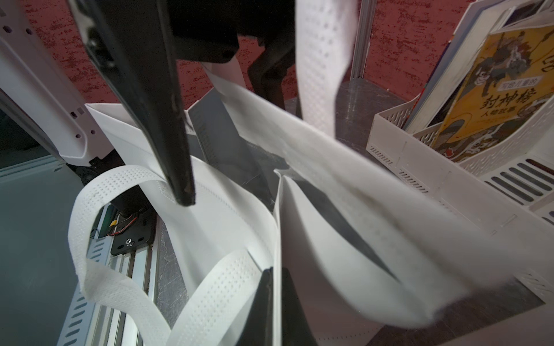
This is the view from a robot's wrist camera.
EE-frame delta to the book at (497, 101): 0.33 m right, 0.04 m up and 0.24 m forward.
